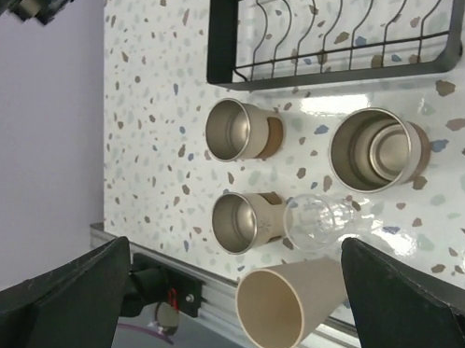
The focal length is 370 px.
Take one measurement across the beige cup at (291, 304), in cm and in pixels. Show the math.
Real size: about 7.8 cm
Opposite edges: (284, 264), (299, 343)
Apparent size = sqrt((299 - 284)^2 + (343 - 264)^2) = 80 px
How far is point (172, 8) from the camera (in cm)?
62.7
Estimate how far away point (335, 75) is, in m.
0.374
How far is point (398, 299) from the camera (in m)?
0.097
